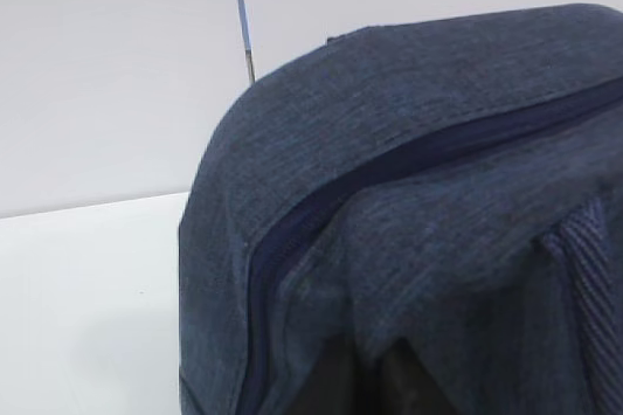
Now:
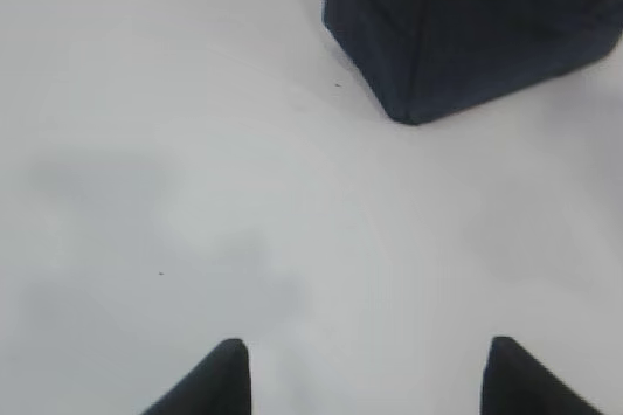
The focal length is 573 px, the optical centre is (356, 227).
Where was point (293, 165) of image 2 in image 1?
out of view
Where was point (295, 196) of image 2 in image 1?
out of view
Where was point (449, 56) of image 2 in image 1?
out of view
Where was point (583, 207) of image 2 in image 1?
out of view
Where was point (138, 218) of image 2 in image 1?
out of view
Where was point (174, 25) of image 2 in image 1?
out of view
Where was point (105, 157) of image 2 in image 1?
out of view
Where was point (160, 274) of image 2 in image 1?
out of view
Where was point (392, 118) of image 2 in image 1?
out of view
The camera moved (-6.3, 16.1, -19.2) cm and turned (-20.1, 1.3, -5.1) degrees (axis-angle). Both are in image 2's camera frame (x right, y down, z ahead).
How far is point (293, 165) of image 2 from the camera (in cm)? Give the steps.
Match in image 1: out of view, so can't triangulate
Depth by eye ≈ 41.1 cm
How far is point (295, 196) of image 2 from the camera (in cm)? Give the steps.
Match in image 1: out of view, so can't triangulate
Depth by eye ≈ 39.7 cm
